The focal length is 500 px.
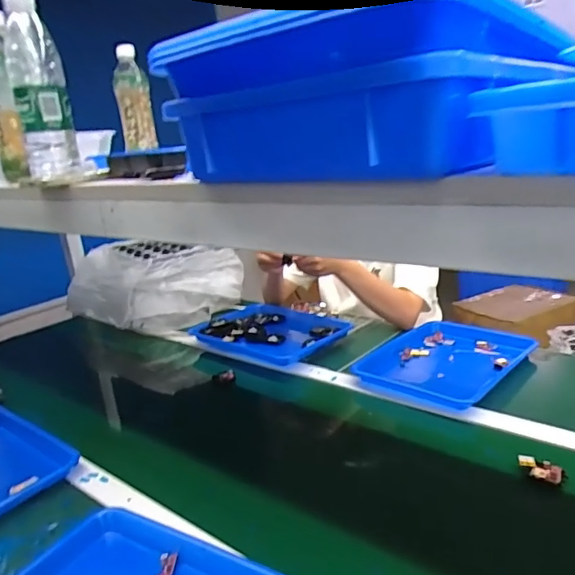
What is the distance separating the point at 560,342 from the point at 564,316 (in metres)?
0.624

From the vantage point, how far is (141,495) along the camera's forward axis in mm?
692

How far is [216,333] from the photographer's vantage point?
1.147 meters

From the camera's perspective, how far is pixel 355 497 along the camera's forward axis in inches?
41.66

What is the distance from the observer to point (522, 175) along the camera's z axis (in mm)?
271

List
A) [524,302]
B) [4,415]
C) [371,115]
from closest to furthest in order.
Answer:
[371,115], [4,415], [524,302]

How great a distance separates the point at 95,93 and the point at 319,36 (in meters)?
0.736

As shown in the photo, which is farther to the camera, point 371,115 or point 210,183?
point 210,183

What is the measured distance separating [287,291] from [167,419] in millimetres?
458

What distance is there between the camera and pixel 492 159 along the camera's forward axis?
0.905 feet

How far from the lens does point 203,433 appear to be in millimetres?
1348

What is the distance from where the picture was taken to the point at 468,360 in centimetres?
94.4

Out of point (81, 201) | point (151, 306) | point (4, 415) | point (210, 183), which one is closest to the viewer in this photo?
point (210, 183)

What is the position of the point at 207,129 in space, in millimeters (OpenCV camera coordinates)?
(-59, -116, 377)

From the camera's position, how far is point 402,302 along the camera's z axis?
109.2cm

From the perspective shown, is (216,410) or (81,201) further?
(216,410)

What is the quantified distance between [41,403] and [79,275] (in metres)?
0.377

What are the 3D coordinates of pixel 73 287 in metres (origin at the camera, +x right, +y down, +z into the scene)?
(-0.566, 0.002, 1.347)

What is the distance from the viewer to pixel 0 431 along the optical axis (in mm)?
893

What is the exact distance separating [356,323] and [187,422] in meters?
0.527

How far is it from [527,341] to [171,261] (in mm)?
825

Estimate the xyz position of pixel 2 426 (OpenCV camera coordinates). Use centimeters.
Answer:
(-50.9, 25.0, 90.2)

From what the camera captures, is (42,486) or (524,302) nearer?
(42,486)
